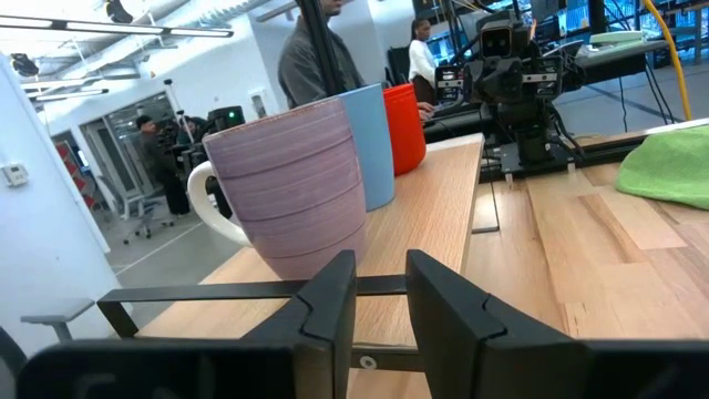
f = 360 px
Seen from the camera, the point at (300, 228) lies at a depth of 20 centimetres.
Looking at the point at (42, 61) and the point at (382, 197), the one further back is the point at (42, 61).
The segment joining the point at (309, 252) and the point at (108, 166) has a length of 545 centimetres.
The scene depth at the point at (314, 225) is 20 centimetres.
In this image, the depth of the point at (309, 252) is roughly 20 centimetres.
Measured from the camera, the farther of the point at (108, 166) and the point at (304, 192) is the point at (108, 166).
